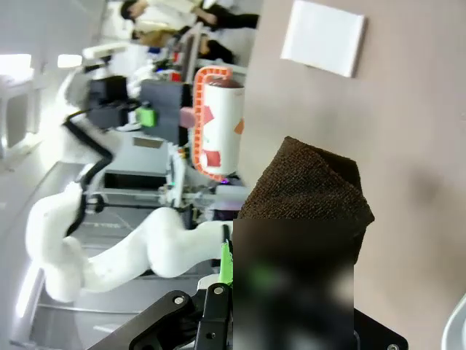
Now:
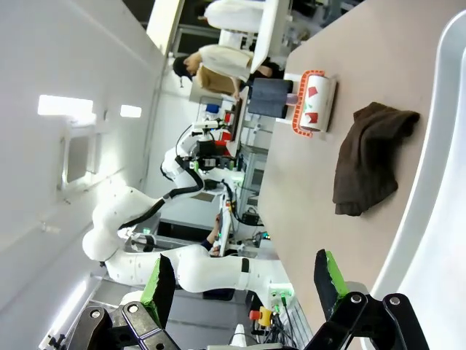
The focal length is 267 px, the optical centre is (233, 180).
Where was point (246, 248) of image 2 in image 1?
[203, 196]
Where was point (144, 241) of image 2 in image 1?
[94, 201]
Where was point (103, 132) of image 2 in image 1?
[42, 87]
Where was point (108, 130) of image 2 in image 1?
[46, 84]
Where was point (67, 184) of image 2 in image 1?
[8, 151]
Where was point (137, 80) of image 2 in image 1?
[75, 27]
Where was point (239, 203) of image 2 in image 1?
[193, 149]
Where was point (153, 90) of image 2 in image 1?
[92, 36]
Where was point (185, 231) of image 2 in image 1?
[133, 180]
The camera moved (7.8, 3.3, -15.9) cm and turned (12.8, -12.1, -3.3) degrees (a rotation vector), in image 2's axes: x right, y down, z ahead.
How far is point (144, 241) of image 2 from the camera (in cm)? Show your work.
Same point in image 1: (94, 201)
Lens distortion: too large to triangulate
Depth ≈ 230.2 cm
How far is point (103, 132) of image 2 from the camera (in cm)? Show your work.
Same point in image 1: (42, 87)
Lens distortion: too large to triangulate
Depth ≈ 322.1 cm
